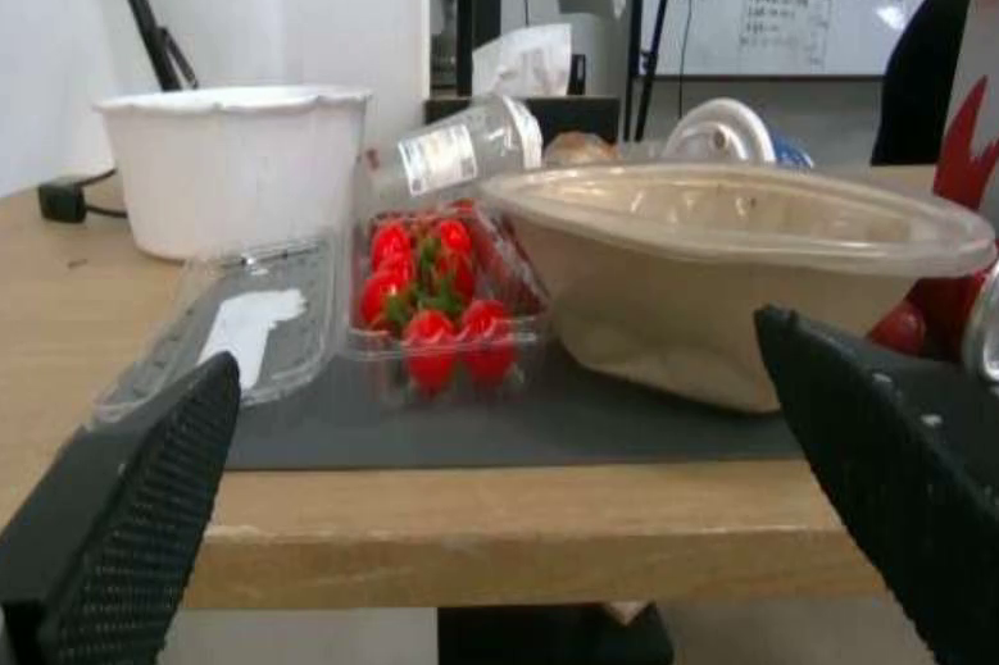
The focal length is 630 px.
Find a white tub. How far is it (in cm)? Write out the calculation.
Position in the image: (225, 165)
Edge pixels: (122, 179), (355, 160)
Apparent size = sqrt((355 - 122)**2 + (179 - 160)**2) = 234 px
True size ~ 17.2 cm
Distance from the camera = focal length * true size / apparent size = 630 * 17.2 / 234 = 46.3 cm
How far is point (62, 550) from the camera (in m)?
0.07
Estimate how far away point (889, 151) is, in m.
1.77
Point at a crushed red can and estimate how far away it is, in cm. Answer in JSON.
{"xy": [990, 319], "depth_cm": 26.6}
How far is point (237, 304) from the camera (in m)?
0.37
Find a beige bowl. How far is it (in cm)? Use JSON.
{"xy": [657, 259], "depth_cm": 23.1}
